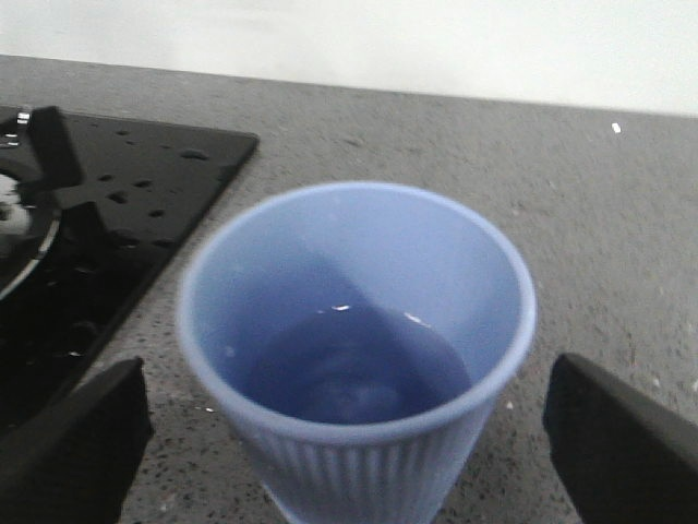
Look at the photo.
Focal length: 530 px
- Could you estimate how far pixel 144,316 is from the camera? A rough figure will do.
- 0.26 meters.
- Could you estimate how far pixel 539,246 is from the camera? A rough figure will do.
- 0.31 meters.
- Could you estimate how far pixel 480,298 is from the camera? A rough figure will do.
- 0.15 meters.
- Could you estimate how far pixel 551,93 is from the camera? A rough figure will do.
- 0.43 meters.
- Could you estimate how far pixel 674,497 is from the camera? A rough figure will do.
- 0.08 meters.
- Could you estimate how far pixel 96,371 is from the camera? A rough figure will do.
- 0.24 meters.
